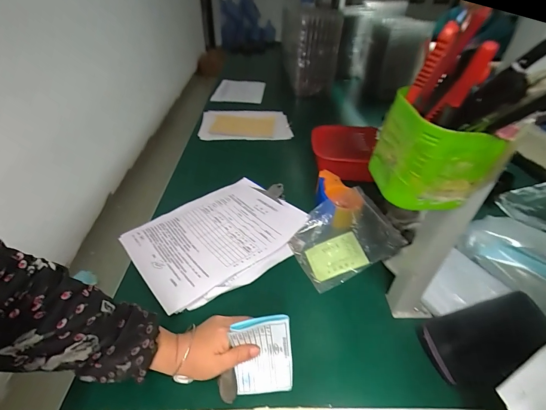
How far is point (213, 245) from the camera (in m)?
0.55
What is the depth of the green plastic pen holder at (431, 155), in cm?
26.0
